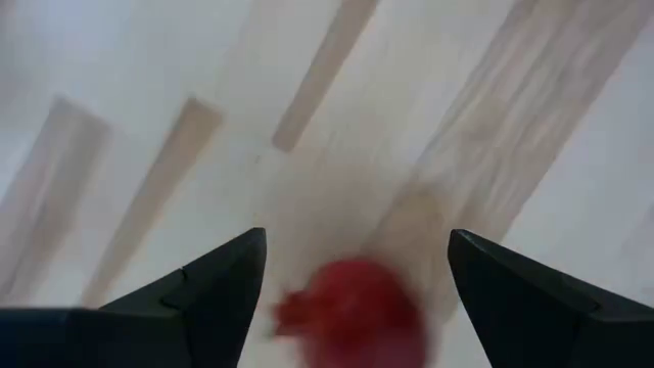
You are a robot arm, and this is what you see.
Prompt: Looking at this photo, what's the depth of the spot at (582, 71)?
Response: It's about 12.2 centimetres away.

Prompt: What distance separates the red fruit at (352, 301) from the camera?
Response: It's 12.0 centimetres away.

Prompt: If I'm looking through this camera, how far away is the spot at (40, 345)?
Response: I'd say 3.6 centimetres.

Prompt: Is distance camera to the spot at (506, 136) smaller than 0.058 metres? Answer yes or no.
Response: no

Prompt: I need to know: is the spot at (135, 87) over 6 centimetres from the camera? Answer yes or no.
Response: yes

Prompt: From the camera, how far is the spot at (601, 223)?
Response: 12.8 centimetres or so.

